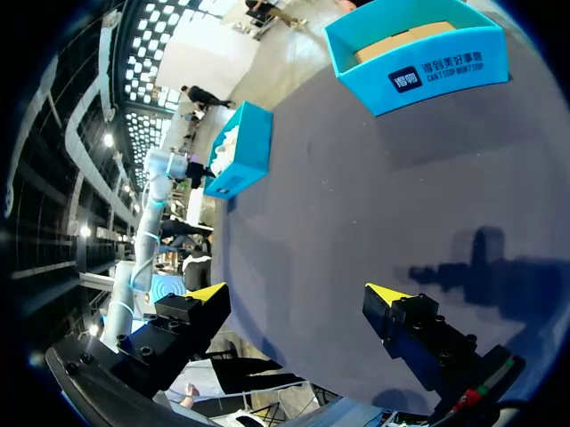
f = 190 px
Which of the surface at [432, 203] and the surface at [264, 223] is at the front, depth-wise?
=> The surface at [432, 203].
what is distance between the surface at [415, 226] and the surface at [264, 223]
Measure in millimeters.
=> About 459 mm.
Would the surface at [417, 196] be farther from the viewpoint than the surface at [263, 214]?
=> No.
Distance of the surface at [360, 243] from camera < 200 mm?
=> No.
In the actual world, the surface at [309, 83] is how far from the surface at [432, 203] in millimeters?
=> About 583 mm.
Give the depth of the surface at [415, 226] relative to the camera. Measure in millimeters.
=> About 272 mm.
